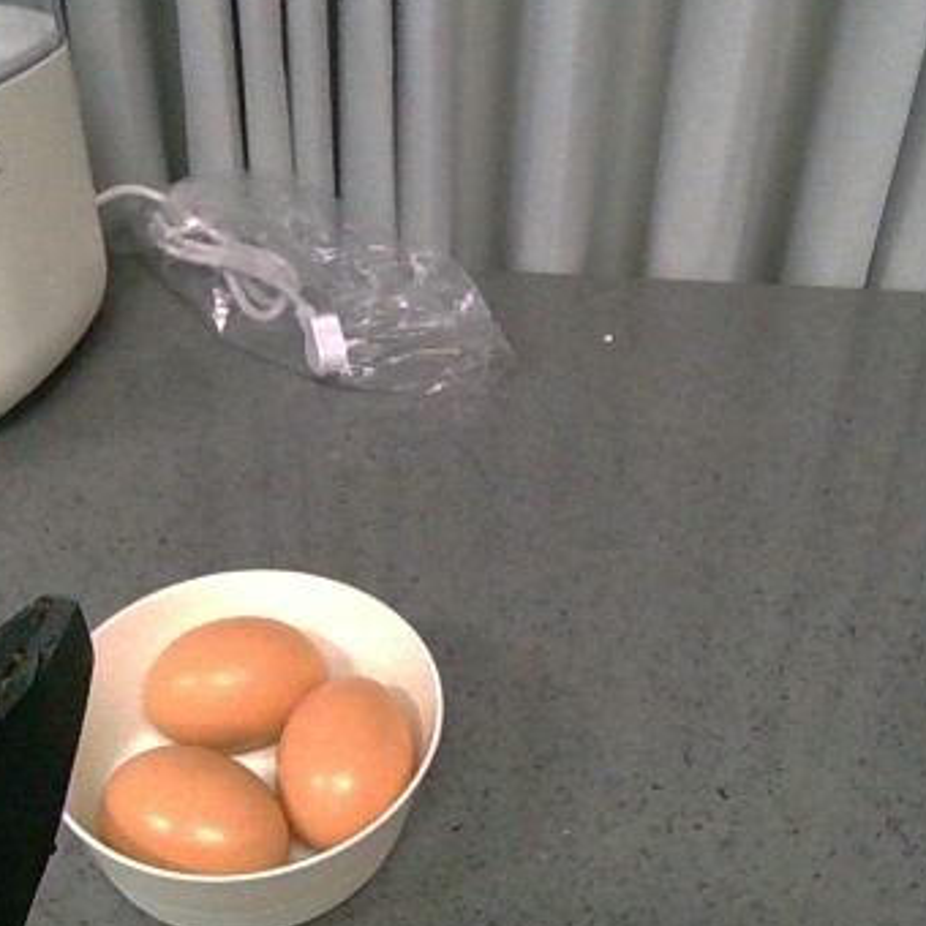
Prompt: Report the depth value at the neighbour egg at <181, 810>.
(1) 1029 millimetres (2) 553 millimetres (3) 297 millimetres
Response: 3

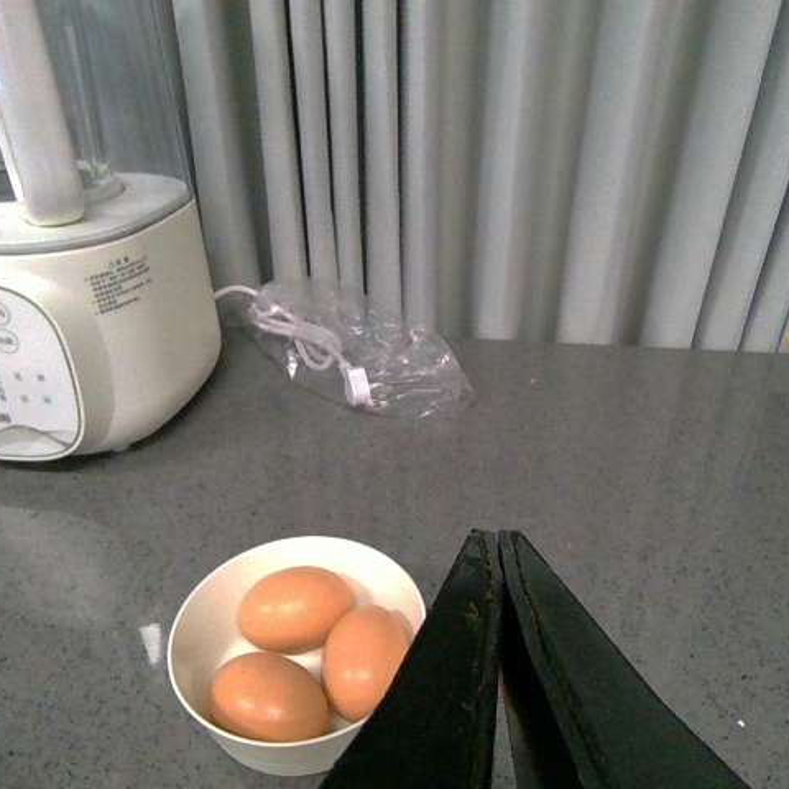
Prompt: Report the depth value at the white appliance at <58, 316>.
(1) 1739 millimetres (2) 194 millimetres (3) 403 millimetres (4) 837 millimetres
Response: 3

